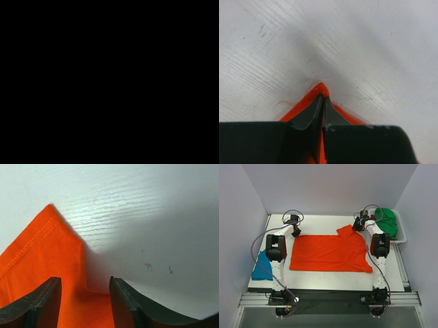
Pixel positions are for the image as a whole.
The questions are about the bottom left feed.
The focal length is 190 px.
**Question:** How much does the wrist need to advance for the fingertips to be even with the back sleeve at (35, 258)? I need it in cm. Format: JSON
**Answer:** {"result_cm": 3.1}

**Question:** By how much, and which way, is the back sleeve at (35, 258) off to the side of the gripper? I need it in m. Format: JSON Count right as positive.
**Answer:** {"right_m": -0.043}

